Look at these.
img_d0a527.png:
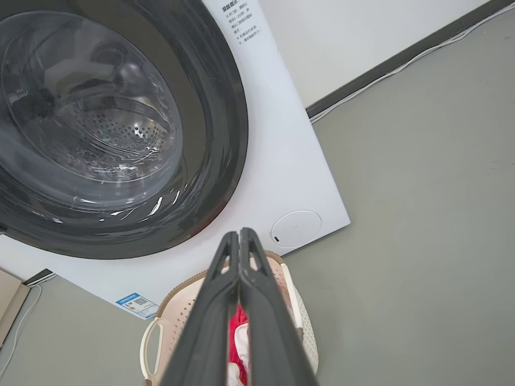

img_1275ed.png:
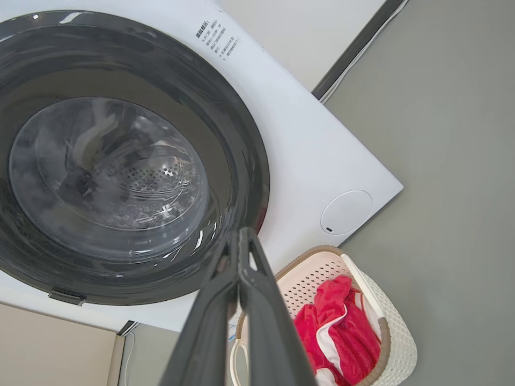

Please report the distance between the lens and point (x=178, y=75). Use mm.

Roughly 345 mm.

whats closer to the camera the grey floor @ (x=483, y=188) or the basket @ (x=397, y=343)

That's the basket.

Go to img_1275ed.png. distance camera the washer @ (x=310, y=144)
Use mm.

483 mm from the camera.

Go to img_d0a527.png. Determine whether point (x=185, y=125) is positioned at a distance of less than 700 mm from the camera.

yes

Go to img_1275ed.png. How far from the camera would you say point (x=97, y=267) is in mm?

I'd say 485 mm.

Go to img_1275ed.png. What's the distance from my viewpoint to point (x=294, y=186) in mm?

It's about 517 mm away.

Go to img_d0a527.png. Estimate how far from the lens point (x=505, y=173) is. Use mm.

It's about 588 mm away.

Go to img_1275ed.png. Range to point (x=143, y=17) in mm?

Around 320 mm.

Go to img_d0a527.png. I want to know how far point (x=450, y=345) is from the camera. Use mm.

Point (x=450, y=345) sits about 411 mm away.

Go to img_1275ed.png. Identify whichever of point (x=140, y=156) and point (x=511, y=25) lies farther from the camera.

Point (x=511, y=25) is the more distant one.

